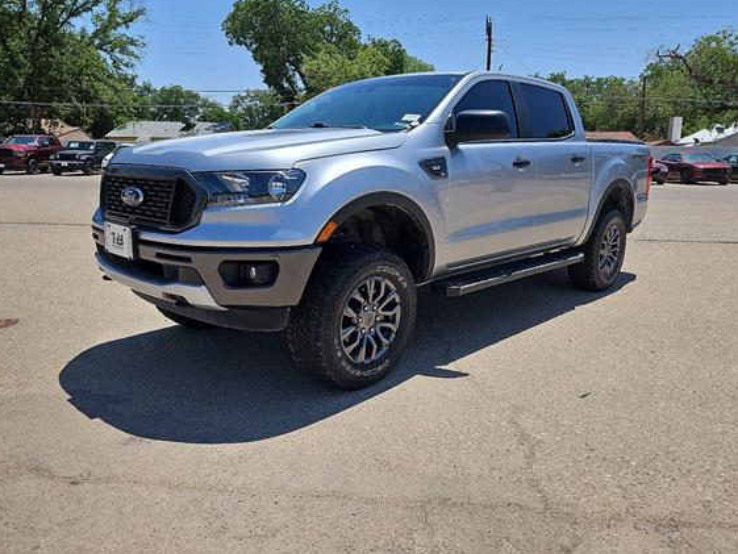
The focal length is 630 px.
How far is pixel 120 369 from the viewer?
4.18 meters

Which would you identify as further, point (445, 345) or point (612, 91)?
point (612, 91)

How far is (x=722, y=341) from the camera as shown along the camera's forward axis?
4863 mm

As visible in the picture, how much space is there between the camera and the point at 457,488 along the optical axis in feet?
9.17

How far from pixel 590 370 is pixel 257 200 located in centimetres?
246

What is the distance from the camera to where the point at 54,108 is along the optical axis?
4327 centimetres

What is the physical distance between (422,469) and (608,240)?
4248mm

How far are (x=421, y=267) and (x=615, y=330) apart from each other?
6.30ft

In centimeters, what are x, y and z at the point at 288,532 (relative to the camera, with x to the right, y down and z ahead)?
(-31, 100, 249)

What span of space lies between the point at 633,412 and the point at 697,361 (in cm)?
116

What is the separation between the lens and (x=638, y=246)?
9343 mm

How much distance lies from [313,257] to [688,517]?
2093 millimetres

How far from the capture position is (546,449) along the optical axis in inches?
124

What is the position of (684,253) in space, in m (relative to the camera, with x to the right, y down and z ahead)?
(4.36, -0.33, 8.75)

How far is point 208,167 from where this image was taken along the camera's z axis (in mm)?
3360

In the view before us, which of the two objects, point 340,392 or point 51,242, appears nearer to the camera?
point 340,392

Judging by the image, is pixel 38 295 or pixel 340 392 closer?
pixel 340 392

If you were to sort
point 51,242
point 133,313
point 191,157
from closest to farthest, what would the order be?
point 191,157 < point 133,313 < point 51,242

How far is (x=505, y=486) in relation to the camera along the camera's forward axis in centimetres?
282

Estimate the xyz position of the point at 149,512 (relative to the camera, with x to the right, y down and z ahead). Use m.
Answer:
(-0.90, 0.96, 2.60)

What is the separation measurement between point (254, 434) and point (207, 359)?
1217mm

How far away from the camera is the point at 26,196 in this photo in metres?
16.2

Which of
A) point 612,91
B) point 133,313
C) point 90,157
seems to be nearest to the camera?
point 133,313
